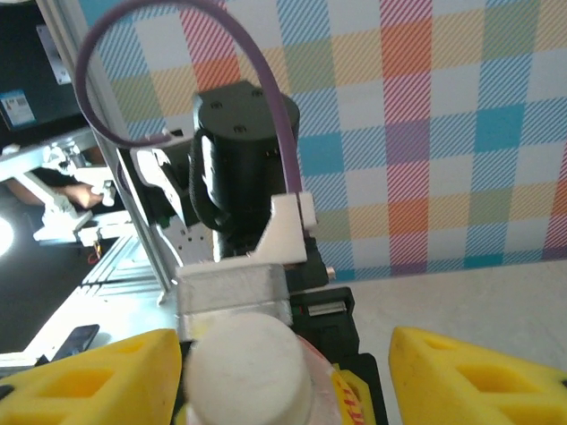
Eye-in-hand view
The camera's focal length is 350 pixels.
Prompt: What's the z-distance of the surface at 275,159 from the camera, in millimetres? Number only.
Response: 189

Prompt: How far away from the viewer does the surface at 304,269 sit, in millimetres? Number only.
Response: 134

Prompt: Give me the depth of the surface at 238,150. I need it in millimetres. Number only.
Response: 181

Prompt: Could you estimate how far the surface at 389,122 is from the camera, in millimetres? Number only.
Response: 695

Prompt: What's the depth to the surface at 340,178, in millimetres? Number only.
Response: 756

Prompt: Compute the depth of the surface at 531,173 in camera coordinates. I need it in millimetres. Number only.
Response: 732

